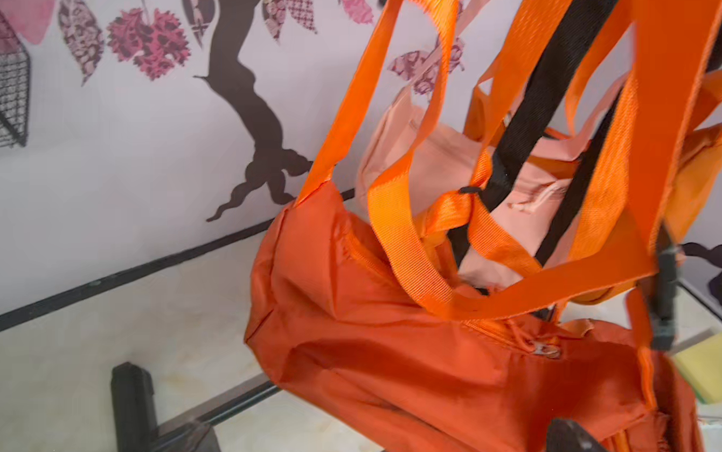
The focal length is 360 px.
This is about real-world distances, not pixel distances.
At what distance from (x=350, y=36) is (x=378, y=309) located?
46.6 cm

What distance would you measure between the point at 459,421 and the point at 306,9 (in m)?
0.519

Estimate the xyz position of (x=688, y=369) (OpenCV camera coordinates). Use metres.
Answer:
(0.492, 0.202, 0.510)

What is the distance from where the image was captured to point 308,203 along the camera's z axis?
0.262 m

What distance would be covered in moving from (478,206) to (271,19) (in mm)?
405

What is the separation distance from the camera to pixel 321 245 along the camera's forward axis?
260 millimetres

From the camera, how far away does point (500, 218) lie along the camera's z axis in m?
0.376

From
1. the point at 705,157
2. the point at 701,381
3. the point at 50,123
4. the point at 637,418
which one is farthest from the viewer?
the point at 701,381

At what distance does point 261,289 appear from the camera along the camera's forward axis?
274mm

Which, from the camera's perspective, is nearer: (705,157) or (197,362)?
(705,157)

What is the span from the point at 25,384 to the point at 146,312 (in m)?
0.156

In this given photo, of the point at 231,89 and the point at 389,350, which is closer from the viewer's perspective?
the point at 389,350

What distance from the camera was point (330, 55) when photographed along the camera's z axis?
0.588 metres

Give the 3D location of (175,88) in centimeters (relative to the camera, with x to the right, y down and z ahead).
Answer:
(-24.6, -17.0, 50.3)

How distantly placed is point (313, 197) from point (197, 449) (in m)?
0.189

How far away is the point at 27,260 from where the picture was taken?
0.535 m

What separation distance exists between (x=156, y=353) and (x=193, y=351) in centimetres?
5.1

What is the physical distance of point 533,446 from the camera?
0.224m

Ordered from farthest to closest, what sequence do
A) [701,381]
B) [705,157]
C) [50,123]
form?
1. [701,381]
2. [50,123]
3. [705,157]

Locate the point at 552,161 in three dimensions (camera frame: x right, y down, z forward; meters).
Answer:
(0.207, -0.064, 0.383)

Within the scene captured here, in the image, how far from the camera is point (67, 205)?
0.521 meters

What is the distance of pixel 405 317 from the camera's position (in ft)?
0.868

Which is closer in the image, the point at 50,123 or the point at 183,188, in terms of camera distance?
the point at 50,123
